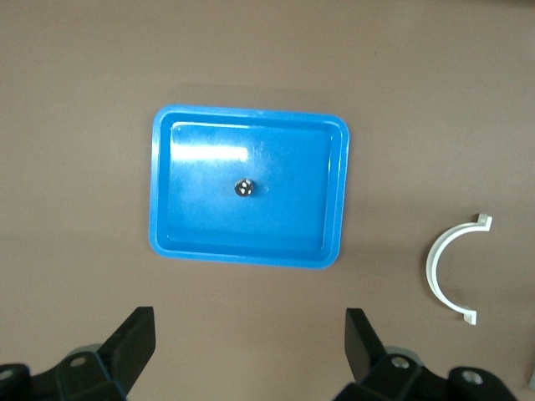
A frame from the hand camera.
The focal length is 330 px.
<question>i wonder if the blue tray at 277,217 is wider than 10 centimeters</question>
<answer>yes</answer>
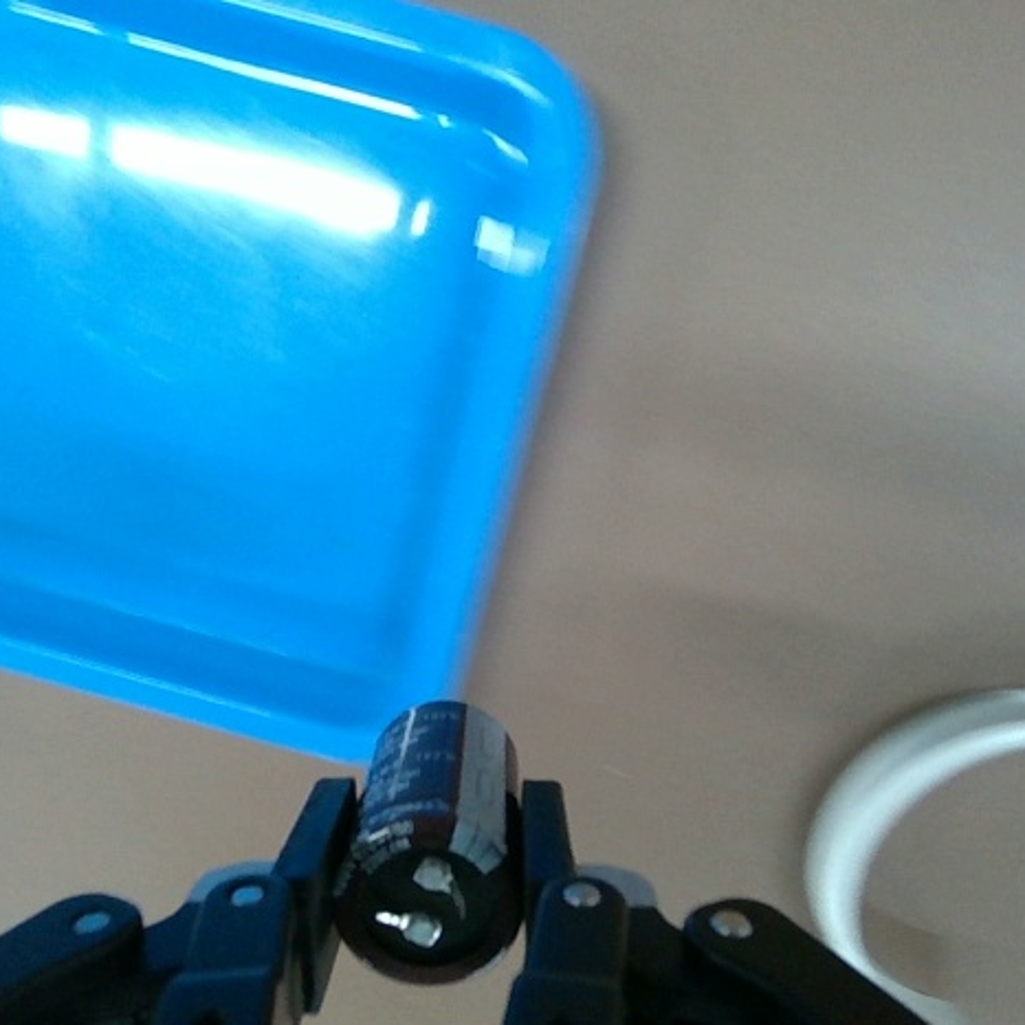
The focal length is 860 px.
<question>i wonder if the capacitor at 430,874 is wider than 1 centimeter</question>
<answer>yes</answer>
